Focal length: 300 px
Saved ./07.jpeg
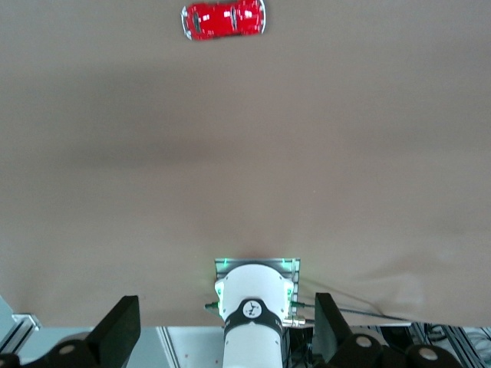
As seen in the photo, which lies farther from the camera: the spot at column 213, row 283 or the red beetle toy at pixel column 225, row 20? I'd go with the spot at column 213, row 283.
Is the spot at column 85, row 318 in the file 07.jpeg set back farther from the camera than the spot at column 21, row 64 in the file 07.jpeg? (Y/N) Y
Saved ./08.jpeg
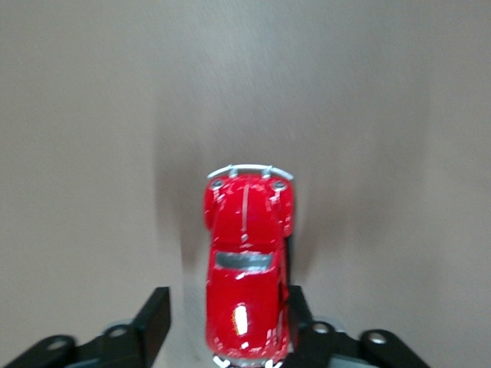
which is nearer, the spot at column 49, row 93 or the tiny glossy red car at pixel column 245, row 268 Should be the tiny glossy red car at pixel column 245, row 268.
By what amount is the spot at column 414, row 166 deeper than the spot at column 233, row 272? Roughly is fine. The spot at column 414, row 166 is 2 cm farther back.
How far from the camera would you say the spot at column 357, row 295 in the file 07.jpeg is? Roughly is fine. Its depth is about 74 cm.
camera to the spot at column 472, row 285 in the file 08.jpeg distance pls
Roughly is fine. I'd say 15 cm.
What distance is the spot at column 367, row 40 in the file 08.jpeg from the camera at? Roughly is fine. 14 cm.
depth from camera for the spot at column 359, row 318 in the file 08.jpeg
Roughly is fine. Its depth is about 16 cm.
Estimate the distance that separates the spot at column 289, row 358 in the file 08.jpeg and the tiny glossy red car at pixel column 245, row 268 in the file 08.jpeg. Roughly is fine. About 4 cm.
